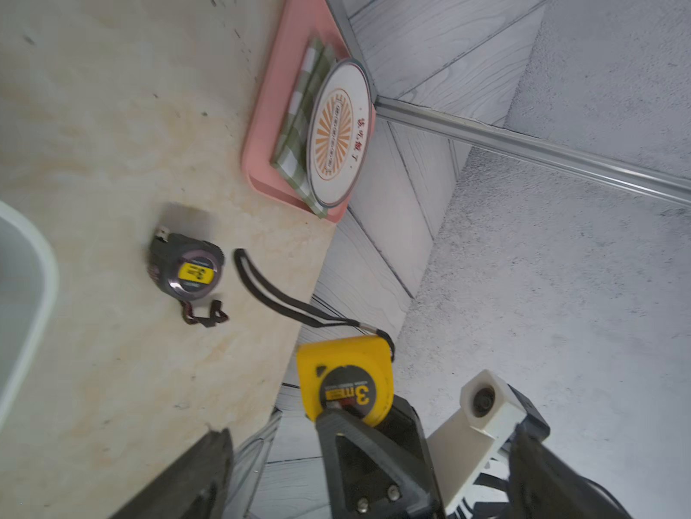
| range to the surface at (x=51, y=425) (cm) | 25.8 |
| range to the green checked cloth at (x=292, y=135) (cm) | 37.2 |
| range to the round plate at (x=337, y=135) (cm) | 46.7 |
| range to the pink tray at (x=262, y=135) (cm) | 34.4 |
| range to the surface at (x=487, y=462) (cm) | 15.3 |
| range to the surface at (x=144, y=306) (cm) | 30.1 |
